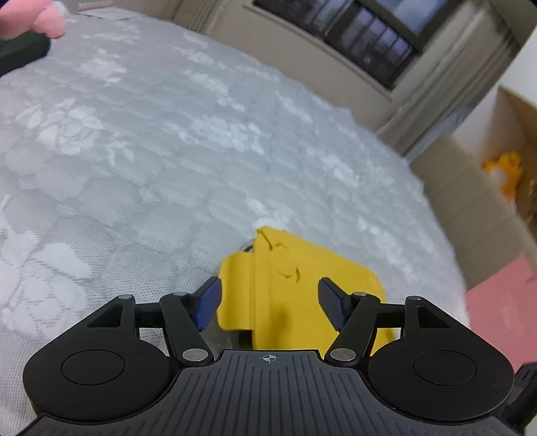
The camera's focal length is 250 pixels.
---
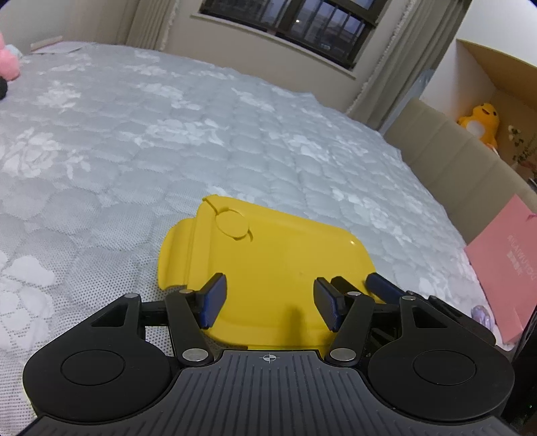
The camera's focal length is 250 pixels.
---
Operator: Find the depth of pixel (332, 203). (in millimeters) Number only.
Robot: 455
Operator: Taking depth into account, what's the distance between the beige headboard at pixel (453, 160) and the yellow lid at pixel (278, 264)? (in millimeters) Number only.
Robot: 1057
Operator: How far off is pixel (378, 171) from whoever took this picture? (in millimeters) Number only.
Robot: 725
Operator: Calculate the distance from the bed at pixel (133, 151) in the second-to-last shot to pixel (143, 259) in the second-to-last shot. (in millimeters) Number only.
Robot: 165
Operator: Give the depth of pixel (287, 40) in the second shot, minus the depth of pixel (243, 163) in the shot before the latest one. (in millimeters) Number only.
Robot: 1258
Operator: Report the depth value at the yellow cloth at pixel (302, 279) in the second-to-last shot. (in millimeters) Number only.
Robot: 218
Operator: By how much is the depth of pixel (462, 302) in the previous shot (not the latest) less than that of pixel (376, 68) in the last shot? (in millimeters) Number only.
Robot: 1041
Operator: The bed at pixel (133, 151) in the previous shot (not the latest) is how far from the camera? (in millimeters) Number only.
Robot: 300
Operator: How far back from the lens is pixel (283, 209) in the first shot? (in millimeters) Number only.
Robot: 394
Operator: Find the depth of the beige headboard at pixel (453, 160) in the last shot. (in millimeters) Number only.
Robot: 849
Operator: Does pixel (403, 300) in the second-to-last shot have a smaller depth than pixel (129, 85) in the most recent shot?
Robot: yes
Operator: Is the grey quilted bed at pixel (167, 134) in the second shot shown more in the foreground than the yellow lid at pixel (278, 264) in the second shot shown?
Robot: no
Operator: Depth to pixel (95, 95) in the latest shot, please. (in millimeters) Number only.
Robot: 419
